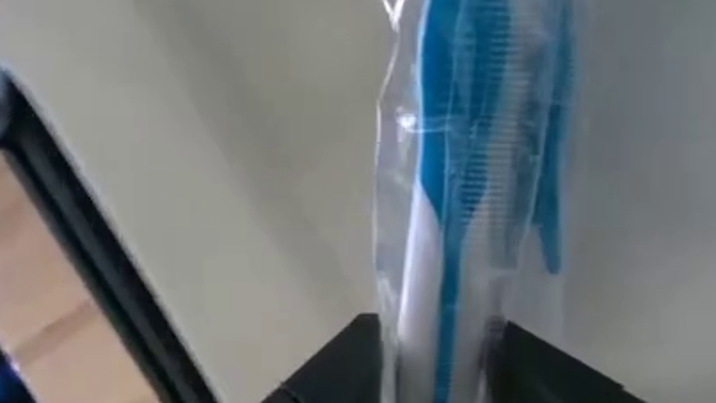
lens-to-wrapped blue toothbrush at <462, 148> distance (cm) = 8.4
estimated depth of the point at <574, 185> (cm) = 12.9
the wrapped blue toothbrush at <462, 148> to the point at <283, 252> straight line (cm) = 7.5
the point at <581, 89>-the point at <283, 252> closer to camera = point at <581, 89>
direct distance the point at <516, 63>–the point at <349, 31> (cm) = 6.8
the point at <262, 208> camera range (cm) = 14.8
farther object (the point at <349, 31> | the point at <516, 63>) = point at <349, 31>
